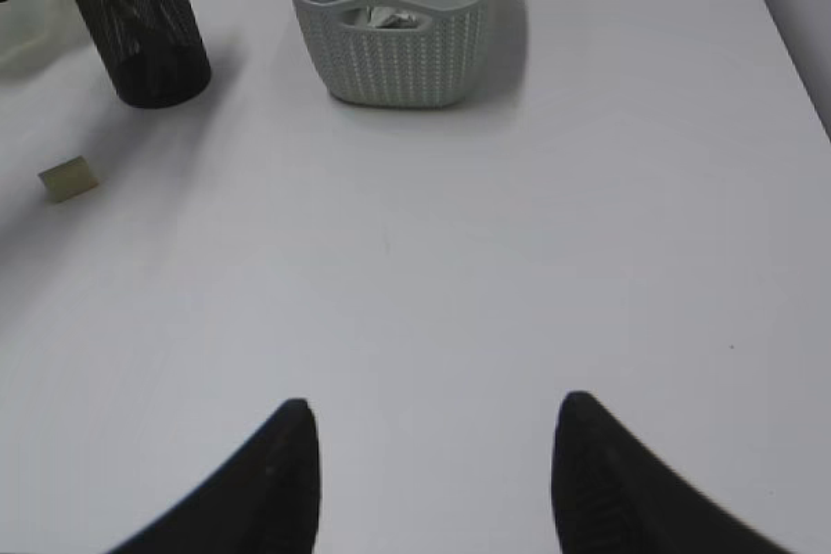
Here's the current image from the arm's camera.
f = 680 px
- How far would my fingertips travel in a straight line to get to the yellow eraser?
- 44.8 cm.
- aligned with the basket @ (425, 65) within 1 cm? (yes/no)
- No.
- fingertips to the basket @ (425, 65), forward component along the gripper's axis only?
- 42.0 cm.
